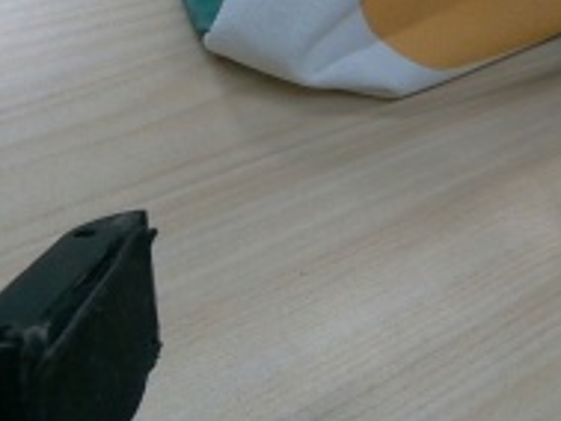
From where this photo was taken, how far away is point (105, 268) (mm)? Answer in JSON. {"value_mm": 84}
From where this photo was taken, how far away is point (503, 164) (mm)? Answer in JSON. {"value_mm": 198}
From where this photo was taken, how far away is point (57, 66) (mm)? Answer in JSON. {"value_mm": 209}
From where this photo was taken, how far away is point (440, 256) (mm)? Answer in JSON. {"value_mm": 175}
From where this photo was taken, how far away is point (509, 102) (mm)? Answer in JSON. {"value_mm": 217}
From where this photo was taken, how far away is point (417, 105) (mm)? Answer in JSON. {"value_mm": 212}
